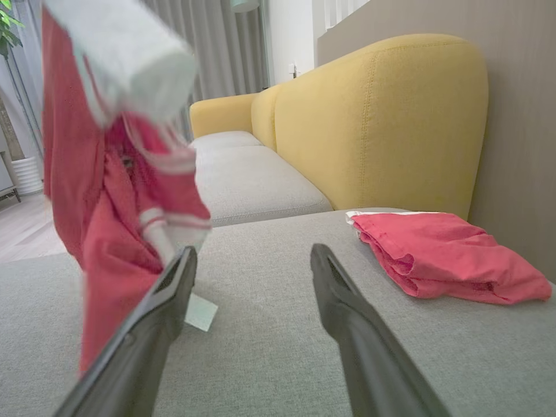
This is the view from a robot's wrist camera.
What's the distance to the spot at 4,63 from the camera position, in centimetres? 287.4
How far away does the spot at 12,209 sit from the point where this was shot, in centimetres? 222.9
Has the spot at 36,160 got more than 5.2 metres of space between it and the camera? No.
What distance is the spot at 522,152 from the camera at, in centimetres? 62.4
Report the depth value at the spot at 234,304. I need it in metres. 0.292
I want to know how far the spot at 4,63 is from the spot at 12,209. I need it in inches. 73.4
